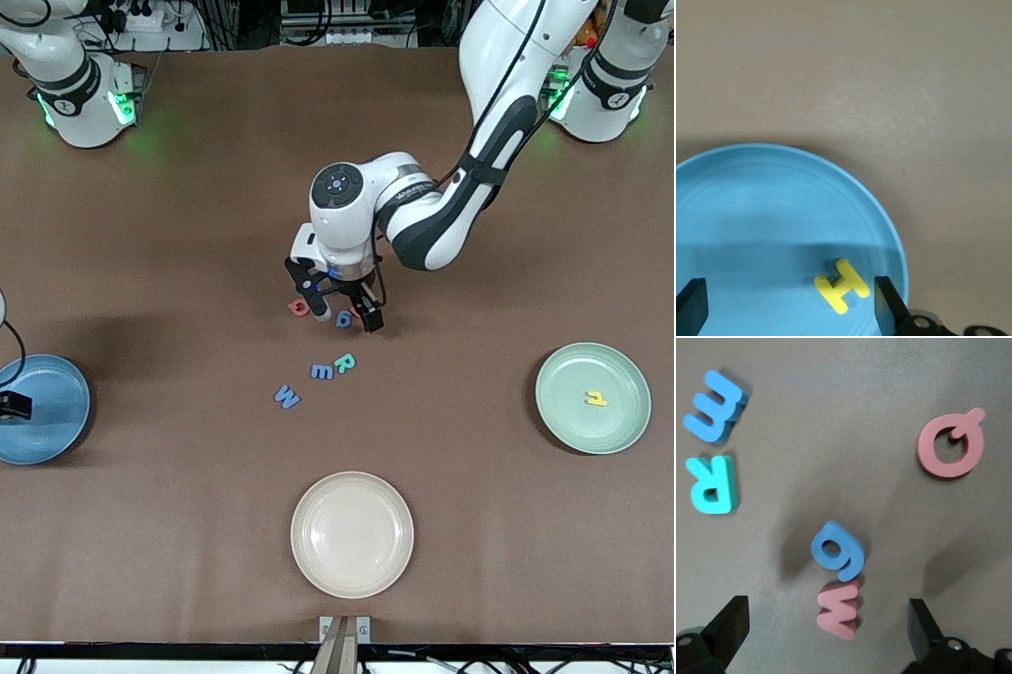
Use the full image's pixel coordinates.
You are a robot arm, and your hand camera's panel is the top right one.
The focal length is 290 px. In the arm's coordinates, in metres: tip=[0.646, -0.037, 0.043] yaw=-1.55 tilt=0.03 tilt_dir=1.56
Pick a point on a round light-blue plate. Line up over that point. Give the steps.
Round light-blue plate: pixel (683, 220)
Spot straight below the gripper: (796, 252)
Error right in the image ≈ -0.081 m
Error up in the image ≈ 0.025 m
Image right, in the arm's axes = (cos(yaw), sin(yaw)) = (cos(-1.55), sin(-1.55)) = (0.021, -1.000)
Image up, in the arm's axes = (-sin(yaw), cos(yaw)) = (1.000, 0.021)
Move = error right * image right + error up * image up = -0.081 * (0.021, -1.000) + 0.025 * (1.000, 0.021) = (0.023, 0.082) m
Target = tip + move = (0.646, -0.037) + (0.023, 0.082) = (0.669, 0.045) m
Distance to move = sqrt(0.023^2 + 0.082^2) = 0.085 m
Already lined up (within 0.02 m)? 0.085 >= 0.02, so no
